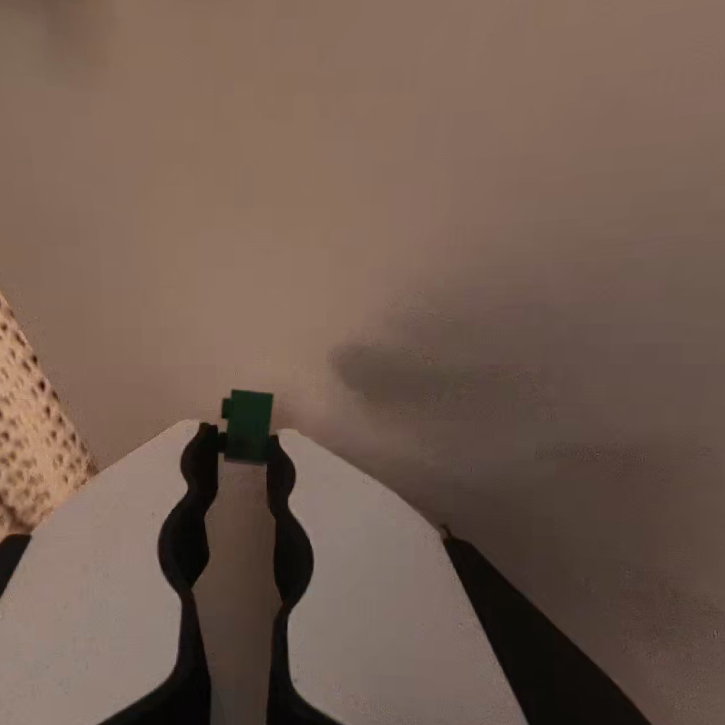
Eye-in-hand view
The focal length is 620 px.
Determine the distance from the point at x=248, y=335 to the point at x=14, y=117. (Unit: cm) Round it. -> 11
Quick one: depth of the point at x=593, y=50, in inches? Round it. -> 5
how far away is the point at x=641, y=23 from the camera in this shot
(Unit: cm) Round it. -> 11
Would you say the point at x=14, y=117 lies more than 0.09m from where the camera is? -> yep
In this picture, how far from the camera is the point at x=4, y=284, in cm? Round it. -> 22
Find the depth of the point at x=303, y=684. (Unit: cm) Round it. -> 7
